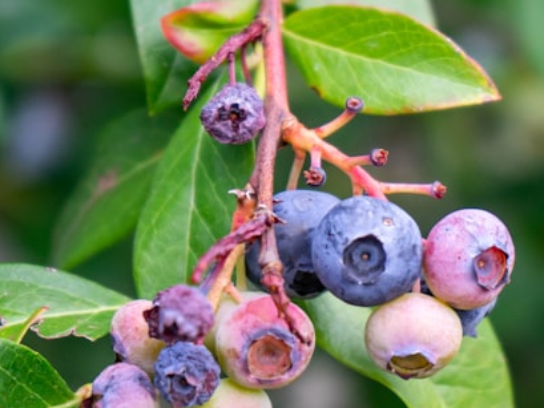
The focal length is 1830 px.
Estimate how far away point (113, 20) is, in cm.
54.0
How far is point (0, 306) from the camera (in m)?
0.256
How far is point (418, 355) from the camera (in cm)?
24.6
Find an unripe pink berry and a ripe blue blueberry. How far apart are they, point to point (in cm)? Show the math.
Unripe pink berry: at (264, 343), depth ≈ 23.5 cm
Ripe blue blueberry: at (367, 251), depth ≈ 24.0 cm
Gap in the image plane ≈ 1.8 cm
Depth gap = 24.0 - 23.5 = 0.5 cm
Distance = √(gap in the image plane² + depth gap²) = √(1.8² + 0.5²) = 1.9 cm
